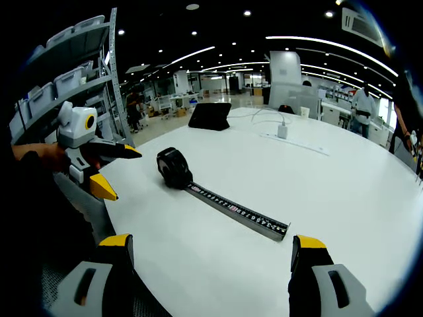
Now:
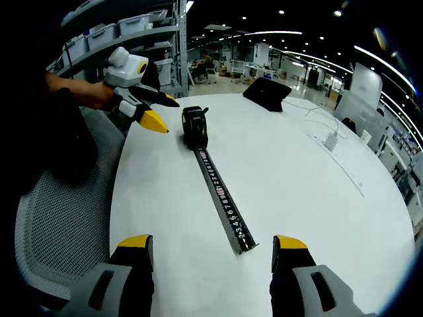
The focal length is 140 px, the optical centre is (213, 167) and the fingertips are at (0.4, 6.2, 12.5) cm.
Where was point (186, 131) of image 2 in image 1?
[166, 176]
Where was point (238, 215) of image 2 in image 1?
[261, 216]
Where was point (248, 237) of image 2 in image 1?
[278, 224]
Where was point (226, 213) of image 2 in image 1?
[251, 220]
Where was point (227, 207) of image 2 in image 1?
[248, 215]
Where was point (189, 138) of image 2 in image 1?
[175, 179]
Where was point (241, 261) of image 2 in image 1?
[283, 244]
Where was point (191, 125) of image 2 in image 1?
[174, 165]
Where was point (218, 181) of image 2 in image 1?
[225, 202]
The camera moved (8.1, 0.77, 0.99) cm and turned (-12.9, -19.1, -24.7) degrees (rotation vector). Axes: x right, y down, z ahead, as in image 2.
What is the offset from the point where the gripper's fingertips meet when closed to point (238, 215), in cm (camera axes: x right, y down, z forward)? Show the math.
Match in image 1: (261, 216)
Lens distortion: small
Without the rotation = (261, 216) rotated by (12.9, 19.1, 24.7) degrees = (292, 215)
Shift in x = 292 - 238 = 54 px
Pixels from centre = 292 - 213 = 79 px
Depth = (focal length * move right - pixels from centre * move ahead) / shift = (140 * 8.1 - 79 * 0.99) / 54 = (1134 - 78.21) / 54 = 1055.79 / 54 = 19.6 cm
Right of the camera ≈ 3.8 cm
Down from the camera ≈ 7.1 cm
From the fingertips = (right, down, depth) - fingertips = (3.8, 7.1, 19.6) - (0.4, 6.2, 12.5) = (3.4, 0.9, 7.1) cm
Would closing now pinch that exact spot? no
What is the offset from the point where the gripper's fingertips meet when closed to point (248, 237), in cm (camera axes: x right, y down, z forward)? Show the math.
Match in image 1: (278, 224)
Lens distortion: large, but it has little effect on this depth
Without the rotation = (278, 224) rotated by (12.9, 19.1, 24.7) degrees = (306, 232)
Shift in x = 306 - 248 = 58 px
Pixels from centre = 306 - 213 = 93 px
Depth = (focal length * move right - pixels from centre * move ahead) / shift = (140 * 8.1 - 93 * 0.99) / 58 = (1134 - 92.07) / 58 = 1041.93 / 58 = 18.0 cm
Right of the camera ≈ 5.0 cm
Down from the camera ≈ 10.1 cm
From the fingertips = (right, down, depth) - fingertips = (5.0, 10.1, 18.0) - (0.4, 6.2, 12.5) = (4.6, 3.9, 5.5) cm
Would closing now pinch that exact spot? no
